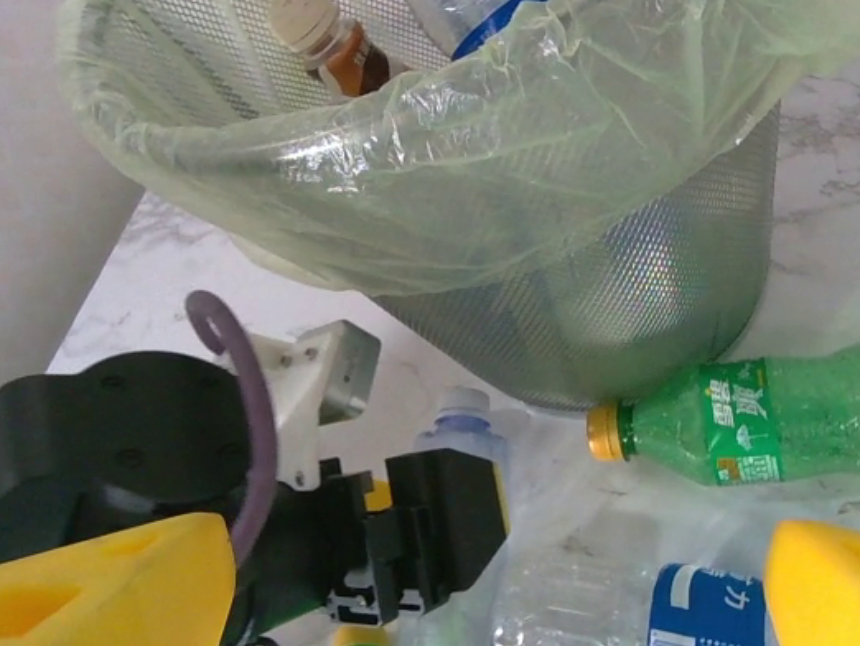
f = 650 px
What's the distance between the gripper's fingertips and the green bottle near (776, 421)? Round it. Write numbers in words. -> Twenty-four centimetres
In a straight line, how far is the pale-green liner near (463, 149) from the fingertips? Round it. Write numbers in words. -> Nine centimetres
